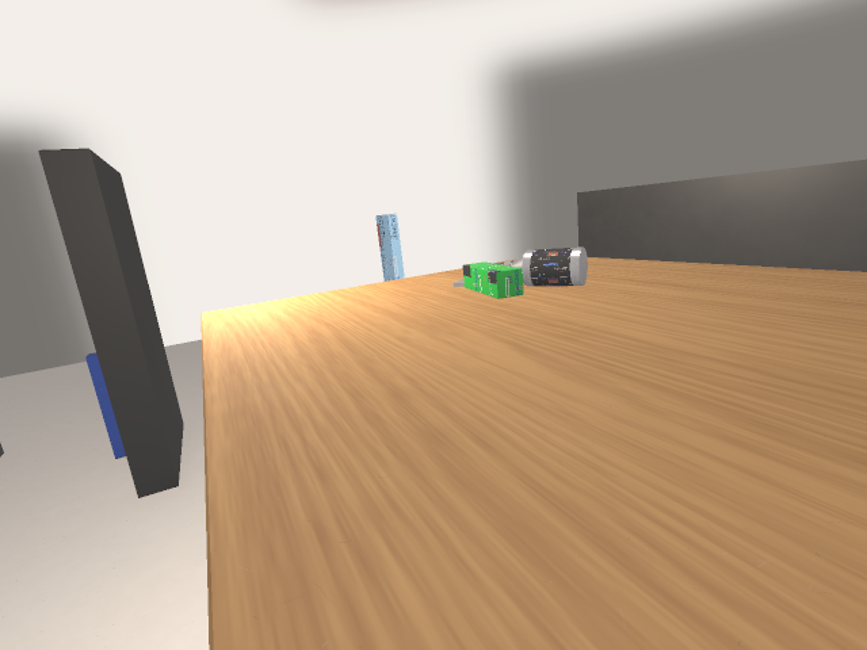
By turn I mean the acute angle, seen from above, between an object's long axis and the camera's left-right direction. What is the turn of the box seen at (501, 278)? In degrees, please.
73
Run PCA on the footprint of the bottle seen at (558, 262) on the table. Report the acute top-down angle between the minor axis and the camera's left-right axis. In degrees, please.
59
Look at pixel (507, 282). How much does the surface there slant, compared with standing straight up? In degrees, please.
0
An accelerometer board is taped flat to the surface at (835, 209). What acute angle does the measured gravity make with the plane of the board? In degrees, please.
0
